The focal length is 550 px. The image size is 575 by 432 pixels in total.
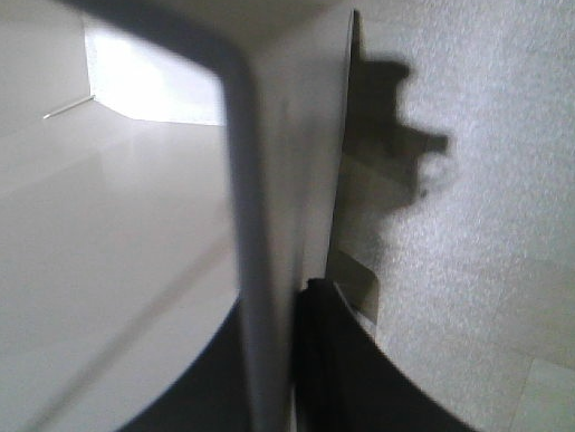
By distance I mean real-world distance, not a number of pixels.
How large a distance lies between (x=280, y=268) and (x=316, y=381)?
0.031 meters

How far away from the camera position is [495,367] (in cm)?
74.7

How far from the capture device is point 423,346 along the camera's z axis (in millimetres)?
766

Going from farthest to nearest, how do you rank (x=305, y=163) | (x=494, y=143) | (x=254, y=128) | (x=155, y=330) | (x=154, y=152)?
(x=494, y=143) → (x=154, y=152) → (x=155, y=330) → (x=305, y=163) → (x=254, y=128)

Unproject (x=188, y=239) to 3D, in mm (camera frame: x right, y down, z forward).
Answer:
(-68, 16, 378)

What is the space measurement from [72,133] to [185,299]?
241 millimetres

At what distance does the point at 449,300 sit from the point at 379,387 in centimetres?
70.5

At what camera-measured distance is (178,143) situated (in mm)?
529

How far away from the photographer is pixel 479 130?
70.0cm

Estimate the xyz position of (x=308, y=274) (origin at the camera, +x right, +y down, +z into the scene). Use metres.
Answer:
(0.007, 0.020, 0.192)

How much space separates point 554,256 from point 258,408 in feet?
2.349

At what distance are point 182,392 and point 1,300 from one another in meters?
0.250

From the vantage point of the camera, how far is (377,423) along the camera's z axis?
6.8 cm

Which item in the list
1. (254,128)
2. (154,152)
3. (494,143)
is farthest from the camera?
(494,143)

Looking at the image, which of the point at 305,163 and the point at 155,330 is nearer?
the point at 305,163

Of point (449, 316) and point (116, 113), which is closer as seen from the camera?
point (116, 113)

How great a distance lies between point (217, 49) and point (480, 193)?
0.689 meters

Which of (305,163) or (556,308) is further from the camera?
(556,308)

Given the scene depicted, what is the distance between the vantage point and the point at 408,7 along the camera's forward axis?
0.699 metres

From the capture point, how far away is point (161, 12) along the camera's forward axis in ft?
0.258

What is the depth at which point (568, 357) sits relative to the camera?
0.721 metres

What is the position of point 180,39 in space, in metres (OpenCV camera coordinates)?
(-0.015, -0.025, 0.076)

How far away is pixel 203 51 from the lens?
0.074 m
